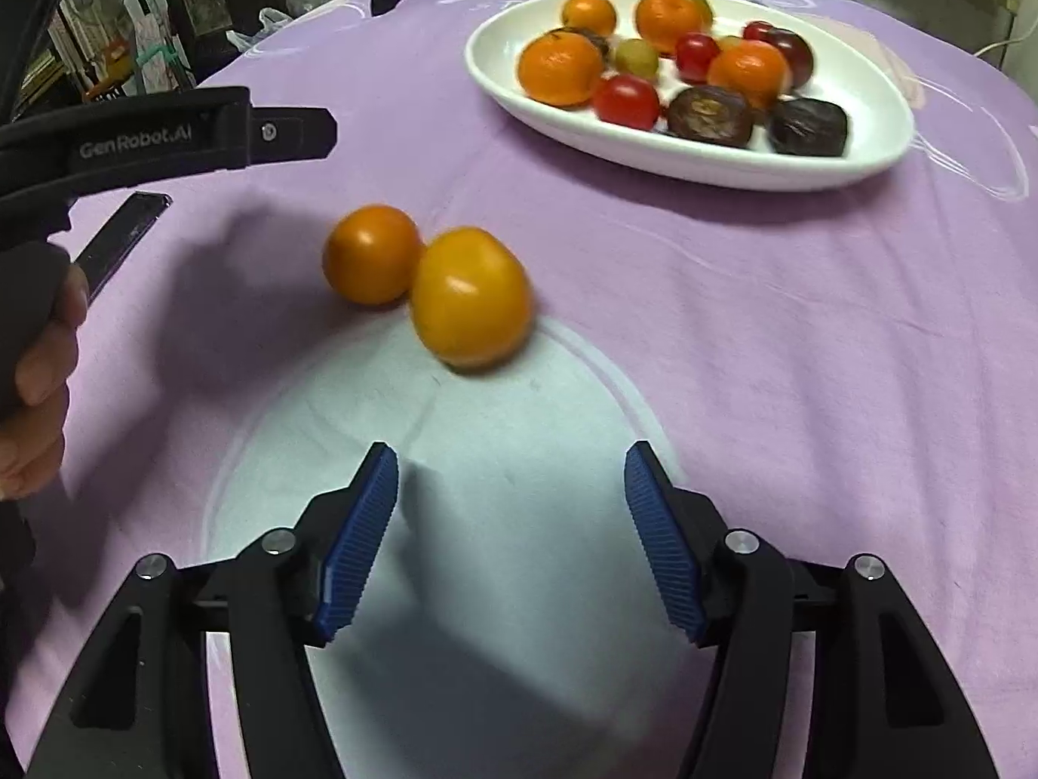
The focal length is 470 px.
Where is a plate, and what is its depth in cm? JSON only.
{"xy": [847, 78], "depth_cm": 20.4}
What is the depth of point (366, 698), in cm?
9.2
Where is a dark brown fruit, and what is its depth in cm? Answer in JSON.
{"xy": [805, 126], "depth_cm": 15.9}
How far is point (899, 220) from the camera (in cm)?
15.7
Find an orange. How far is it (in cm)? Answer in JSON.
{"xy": [470, 300], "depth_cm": 12.6}
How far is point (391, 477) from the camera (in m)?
0.113
